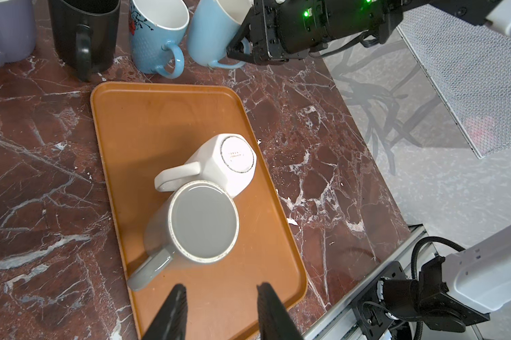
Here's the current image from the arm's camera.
Suppose a hand presses on the camera-view right side of the blue cup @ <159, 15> and shoves it sideways; will the blue cup go toward the gripper or away from the gripper?
[1] toward the gripper
[2] away from the gripper
Answer: 2
Sideways bump of the blue cup with the gripper: trailing edge is right or left, camera view?
[1] left
[2] right
Answer: 2
Which statement about distance from the camera is true: the grey mug @ <193, 227> is nearer or the blue cup is nearer?
[1] the grey mug is nearer
[2] the blue cup is nearer
Answer: 1
If the blue cup were perfectly sharp in this shot, would any blur on the grey mug @ <193, 227> come from it being behind the focus or in front of the focus?
[1] in front of the focus
[2] behind the focus
Answer: 1
